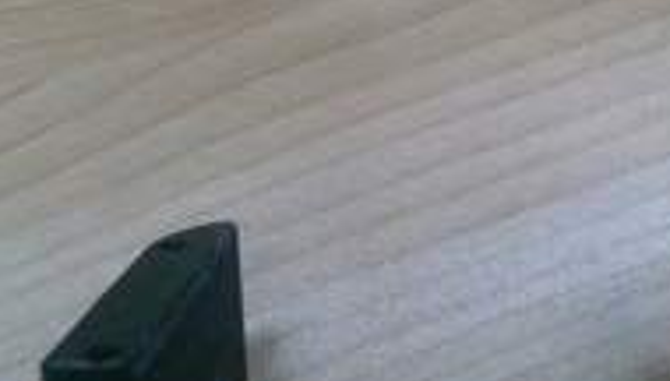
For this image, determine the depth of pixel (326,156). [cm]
12.7
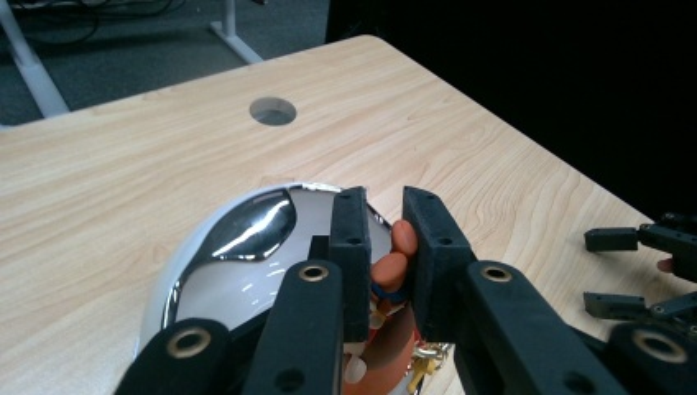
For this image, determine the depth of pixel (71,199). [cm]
26.4
